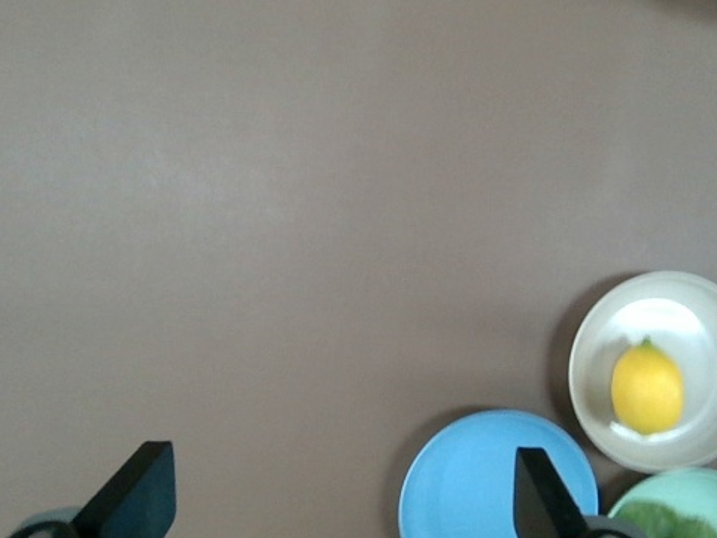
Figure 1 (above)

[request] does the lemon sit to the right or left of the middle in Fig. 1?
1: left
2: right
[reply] 2: right
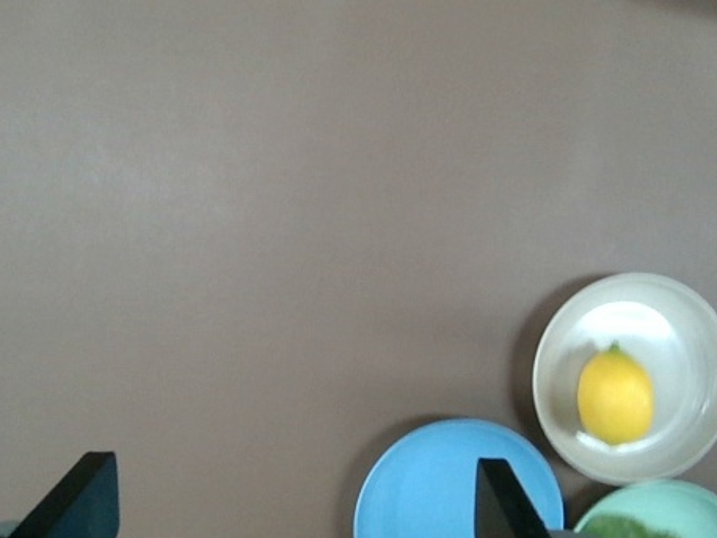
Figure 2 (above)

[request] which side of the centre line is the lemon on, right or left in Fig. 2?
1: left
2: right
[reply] 2: right
